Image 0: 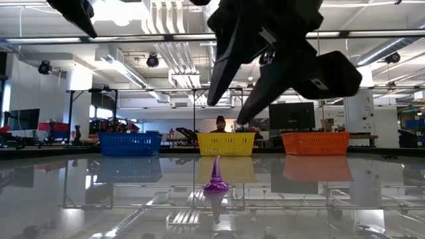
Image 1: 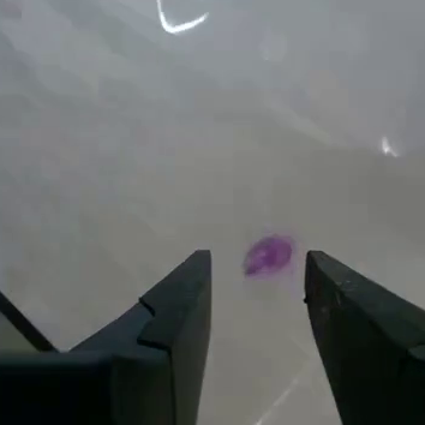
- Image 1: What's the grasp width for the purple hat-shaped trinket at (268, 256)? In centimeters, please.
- 2.1 centimetres
